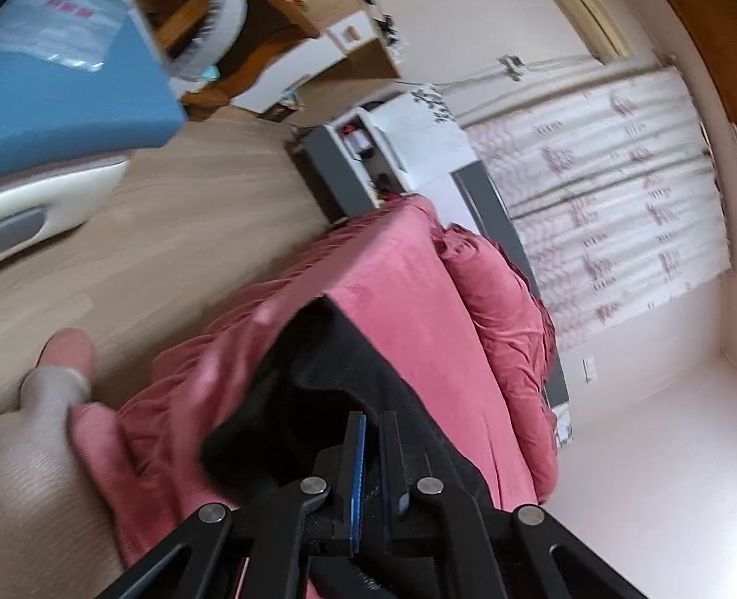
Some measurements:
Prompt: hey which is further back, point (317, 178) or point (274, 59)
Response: point (317, 178)

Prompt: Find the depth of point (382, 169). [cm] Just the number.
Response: 173.6

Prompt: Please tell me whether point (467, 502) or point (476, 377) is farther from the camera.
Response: point (476, 377)

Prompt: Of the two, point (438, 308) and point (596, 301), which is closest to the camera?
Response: point (438, 308)

